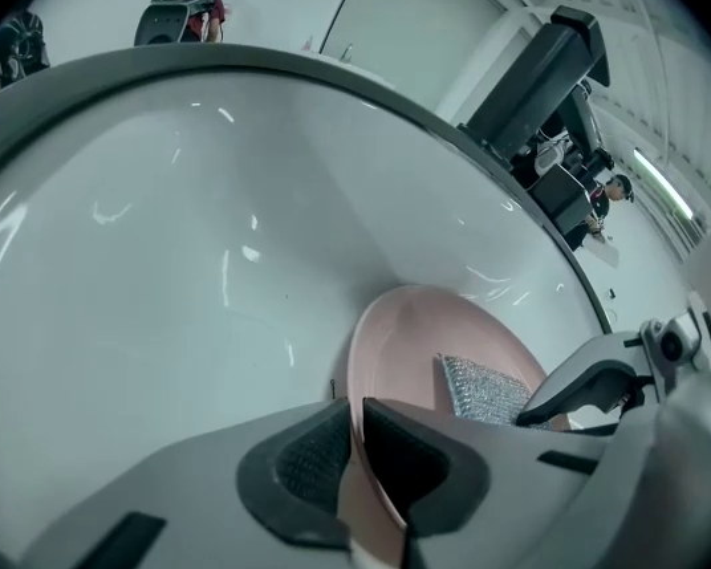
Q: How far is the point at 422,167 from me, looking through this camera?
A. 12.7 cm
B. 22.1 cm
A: A
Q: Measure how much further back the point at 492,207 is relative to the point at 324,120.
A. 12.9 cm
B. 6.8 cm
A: B
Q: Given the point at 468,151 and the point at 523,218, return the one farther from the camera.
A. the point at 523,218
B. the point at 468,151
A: A
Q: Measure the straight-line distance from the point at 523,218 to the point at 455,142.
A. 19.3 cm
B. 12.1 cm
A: B
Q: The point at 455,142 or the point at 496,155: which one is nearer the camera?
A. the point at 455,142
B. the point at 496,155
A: A
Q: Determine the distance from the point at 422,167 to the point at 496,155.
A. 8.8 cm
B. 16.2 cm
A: A
